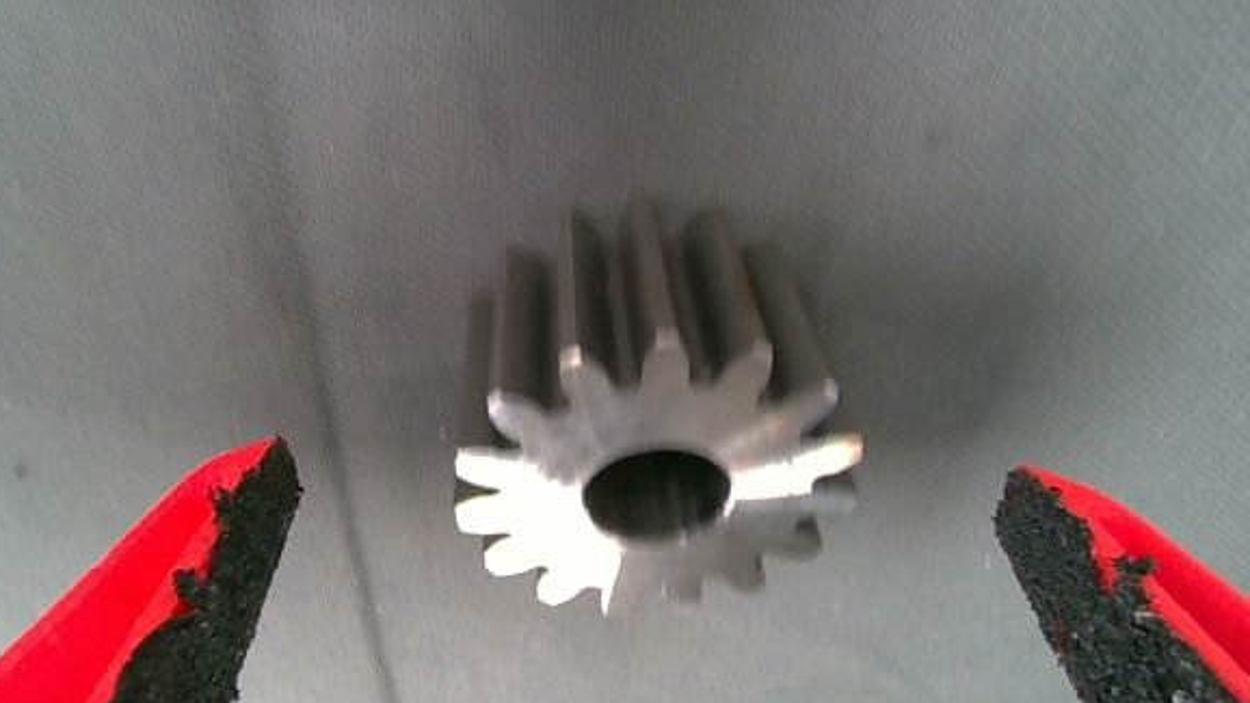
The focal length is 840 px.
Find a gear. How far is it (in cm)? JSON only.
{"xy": [652, 394], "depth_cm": 7.6}
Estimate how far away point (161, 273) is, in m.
0.10
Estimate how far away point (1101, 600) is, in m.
0.08
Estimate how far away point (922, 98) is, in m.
0.09
